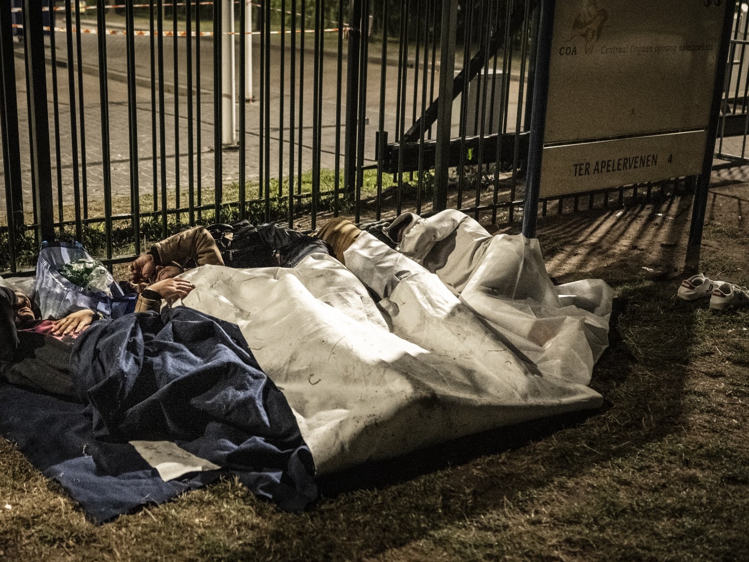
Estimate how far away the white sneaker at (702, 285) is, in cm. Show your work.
Edges: (676, 295), (723, 282)
Physical size parallel to the image plane ≈ 29.5 cm
Size in the image = √((723 − 676)² + (295 − 282)²) = 49 px
Focal length ≈ 900 px
Distance from the camera = focal length × physical size ÷ size in the image = 900 × 29.5 ÷ 49 = 541.8 cm
